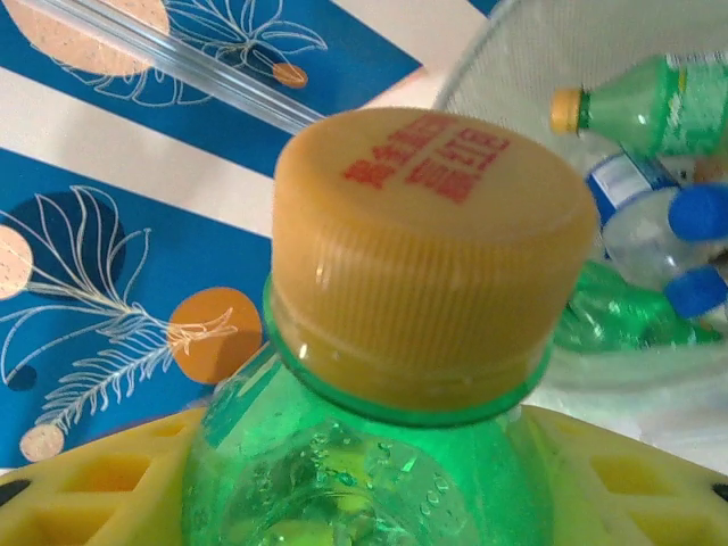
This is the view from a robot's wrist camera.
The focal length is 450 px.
Q1. Depth estimate for the green bottle at (364, 478), please.
A1. 6.4 cm

Q2. Of the spot at (141, 299) and the tan cap at (427, 239), which is a longer way from the camera?
A2. the spot at (141, 299)

Q3. Can you tell if the spot at (114, 120) is more than 30 cm away from the camera?
A3. yes

Q4. How far away from the viewer does the spot at (491, 369) sit?
A4. 6.1 cm

